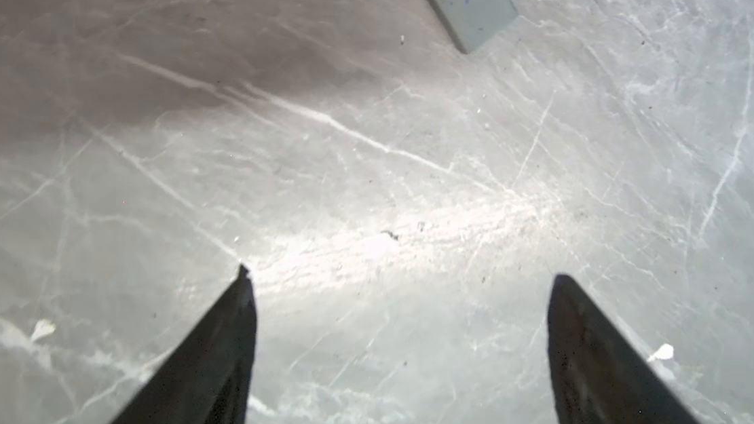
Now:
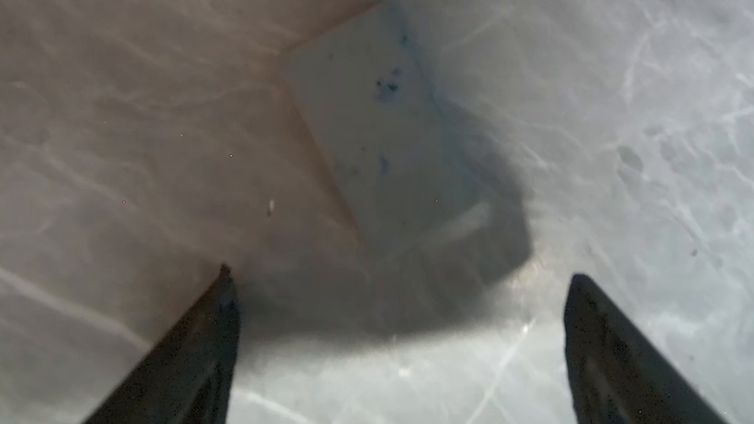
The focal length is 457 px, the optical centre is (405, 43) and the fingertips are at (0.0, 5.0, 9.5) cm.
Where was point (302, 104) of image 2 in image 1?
out of view
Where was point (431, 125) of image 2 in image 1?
out of view
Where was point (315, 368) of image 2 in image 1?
[436, 132]
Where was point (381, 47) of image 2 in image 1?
out of view
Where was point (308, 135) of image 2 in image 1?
out of view
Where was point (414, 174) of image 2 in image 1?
[483, 2]
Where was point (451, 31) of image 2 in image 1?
out of view
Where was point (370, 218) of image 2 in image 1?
[462, 26]
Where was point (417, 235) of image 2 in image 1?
[488, 39]
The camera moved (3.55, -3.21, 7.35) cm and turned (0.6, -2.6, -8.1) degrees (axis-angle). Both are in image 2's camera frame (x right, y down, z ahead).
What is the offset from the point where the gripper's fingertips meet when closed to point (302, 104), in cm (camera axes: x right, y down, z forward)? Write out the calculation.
Same point in image 1: out of view, so can't triangulate
Estimated depth ≈ 8.8 cm
Right of the camera = (x - centre x) * depth / focal length = (302 - 405) * 8.8 / 457 = -2.0 cm
Down from the camera = (y - centre y) * depth / focal length = (104 - 43) * 8.8 / 457 = 1.2 cm
Offset = (right, down, depth) - fingertips = (-2.0, 1.2, 8.8) - (0.0, 5.0, 9.5) = (-2.0, -3.8, -0.7) cm
Between the fingers? no
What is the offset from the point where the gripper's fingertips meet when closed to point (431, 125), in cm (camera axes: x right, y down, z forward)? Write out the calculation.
Same point in image 1: out of view, so can't triangulate
Estimated depth ≈ 9.1 cm
Right of the camera = (x - centre x) * depth / focal length = (431 - 405) * 9.1 / 457 = 0.5 cm
Down from the camera = (y - centre y) * depth / focal length = (125 - 43) * 9.1 / 457 = 1.6 cm
Offset = (right, down, depth) - fingertips = (0.5, 1.6, 9.1) - (0.0, 5.0, 9.5) = (0.5, -3.4, -0.4) cm
Between the fingers? no
